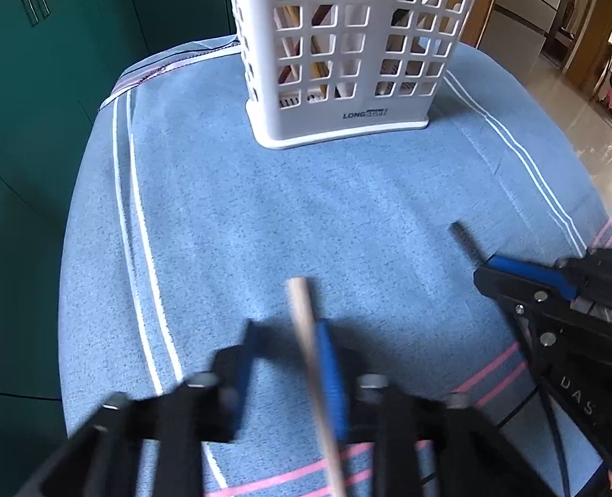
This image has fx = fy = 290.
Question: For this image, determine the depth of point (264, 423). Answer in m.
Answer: 0.11 m.

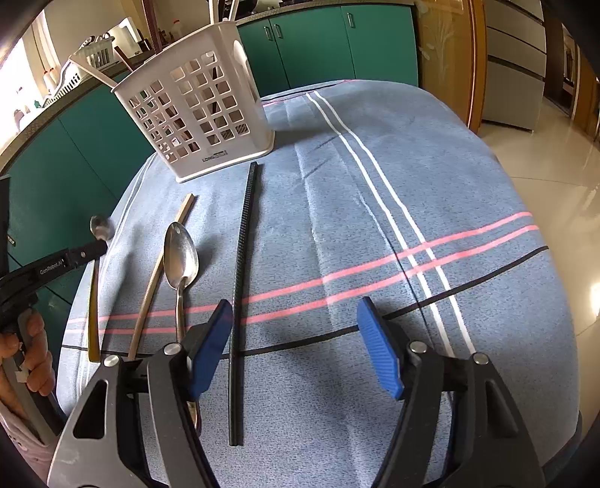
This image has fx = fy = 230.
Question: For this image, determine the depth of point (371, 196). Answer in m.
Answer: 0.17 m.

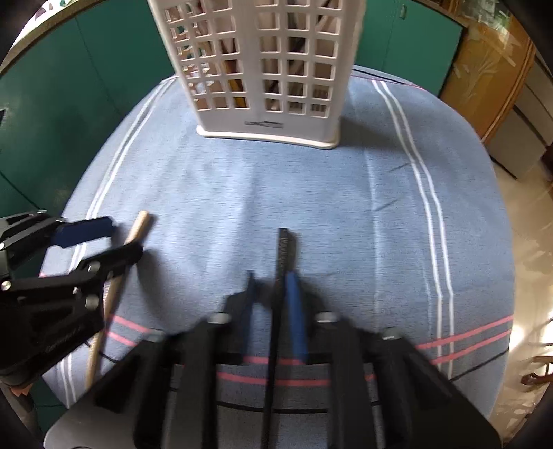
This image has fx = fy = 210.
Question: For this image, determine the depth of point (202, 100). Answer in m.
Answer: 0.15 m.

